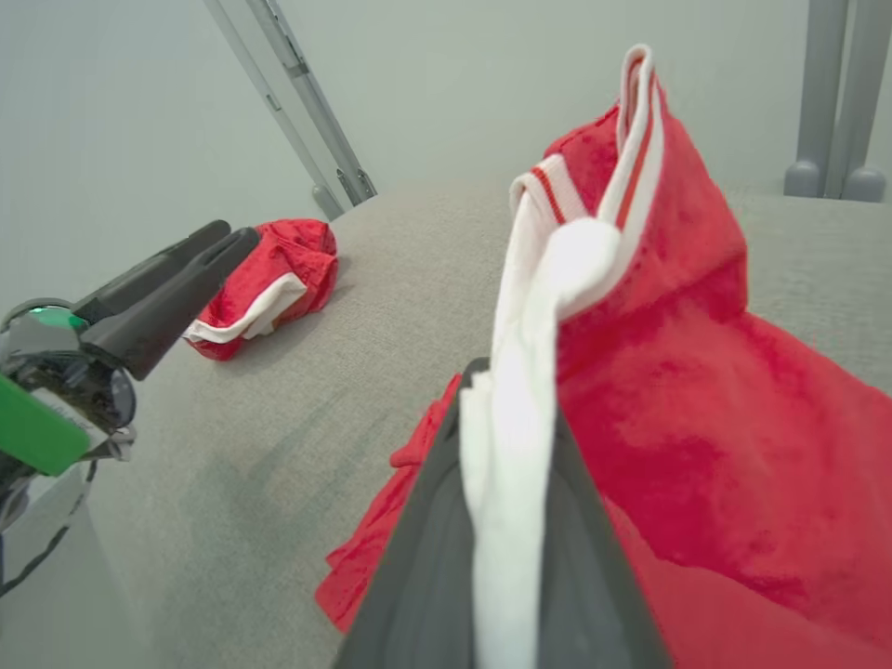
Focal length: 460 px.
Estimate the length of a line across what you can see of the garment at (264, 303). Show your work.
Real size ≈ 15.1 cm
Opposite edges: (227, 359), (320, 221)
Size in pixels = √((320 − 227)² + (359 − 221)²) = 166 px
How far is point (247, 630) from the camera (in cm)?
22.5
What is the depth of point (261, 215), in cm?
105.9
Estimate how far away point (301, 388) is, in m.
0.332
